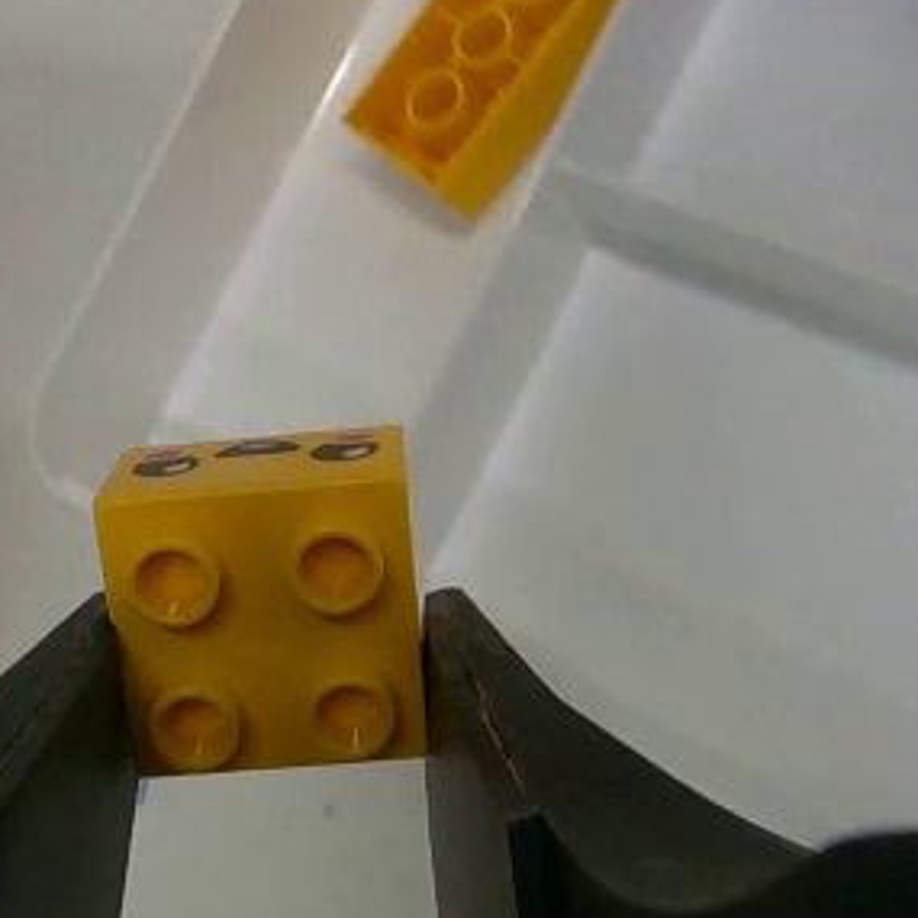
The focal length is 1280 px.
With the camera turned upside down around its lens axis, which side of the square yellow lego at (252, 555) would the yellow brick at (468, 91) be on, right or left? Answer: left
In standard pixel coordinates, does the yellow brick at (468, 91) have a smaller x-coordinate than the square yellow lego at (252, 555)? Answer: no
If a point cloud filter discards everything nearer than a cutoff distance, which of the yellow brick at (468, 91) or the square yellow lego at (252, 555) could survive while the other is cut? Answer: the yellow brick
